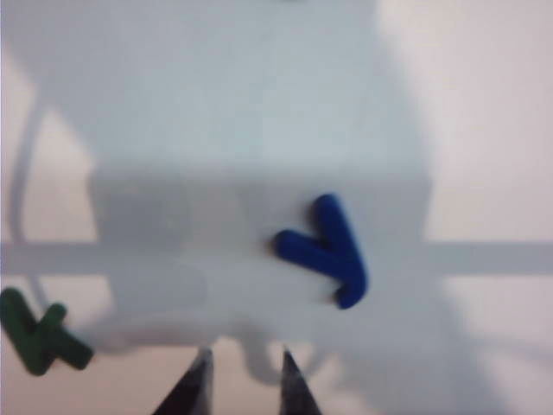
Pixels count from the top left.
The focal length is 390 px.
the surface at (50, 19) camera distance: 0.09 m
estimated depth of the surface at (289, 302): 0.13 m
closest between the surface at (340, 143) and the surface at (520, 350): the surface at (340, 143)
